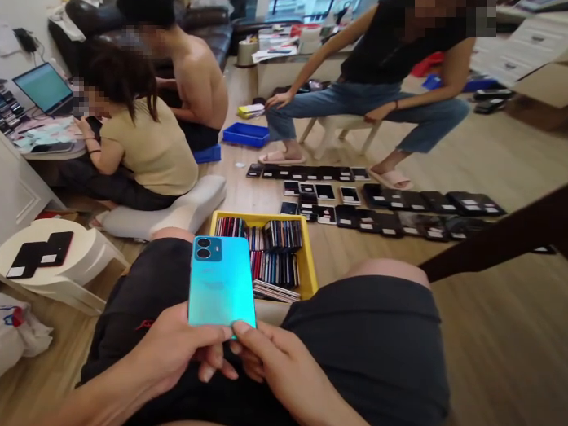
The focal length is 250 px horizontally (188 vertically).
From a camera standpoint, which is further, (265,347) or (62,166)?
(62,166)

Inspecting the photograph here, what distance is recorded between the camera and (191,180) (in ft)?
3.358

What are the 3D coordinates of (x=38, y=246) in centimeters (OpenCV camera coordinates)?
(-67.4, 12.6, 52.5)

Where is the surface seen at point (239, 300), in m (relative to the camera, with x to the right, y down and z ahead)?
(-0.048, 0.135, 0.298)

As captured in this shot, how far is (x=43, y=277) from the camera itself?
47.9 centimetres

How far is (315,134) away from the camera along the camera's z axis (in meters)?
1.901

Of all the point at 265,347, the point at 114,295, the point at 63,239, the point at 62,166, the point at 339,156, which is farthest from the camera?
the point at 339,156

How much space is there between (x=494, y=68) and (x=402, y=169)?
145.4 cm

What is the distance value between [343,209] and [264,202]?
35.2 cm

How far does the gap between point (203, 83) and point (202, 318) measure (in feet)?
3.925

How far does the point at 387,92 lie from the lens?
4.767ft

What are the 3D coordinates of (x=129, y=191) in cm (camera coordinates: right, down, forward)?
(-57.8, -12.0, 87.7)

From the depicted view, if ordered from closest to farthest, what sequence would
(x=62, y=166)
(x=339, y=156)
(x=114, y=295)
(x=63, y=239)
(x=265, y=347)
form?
(x=265, y=347) → (x=114, y=295) → (x=63, y=239) → (x=62, y=166) → (x=339, y=156)

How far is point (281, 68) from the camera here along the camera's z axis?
212.8cm

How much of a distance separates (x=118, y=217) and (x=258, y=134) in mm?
1167

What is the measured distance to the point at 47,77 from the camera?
967 millimetres

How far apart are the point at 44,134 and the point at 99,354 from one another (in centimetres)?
115.5

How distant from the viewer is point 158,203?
3.094 feet

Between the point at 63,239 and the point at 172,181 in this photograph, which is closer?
the point at 63,239

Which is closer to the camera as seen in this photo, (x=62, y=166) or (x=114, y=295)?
(x=114, y=295)

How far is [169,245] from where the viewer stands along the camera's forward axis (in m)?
0.435

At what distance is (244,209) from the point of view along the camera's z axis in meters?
1.284

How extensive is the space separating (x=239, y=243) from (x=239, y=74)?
3.226m
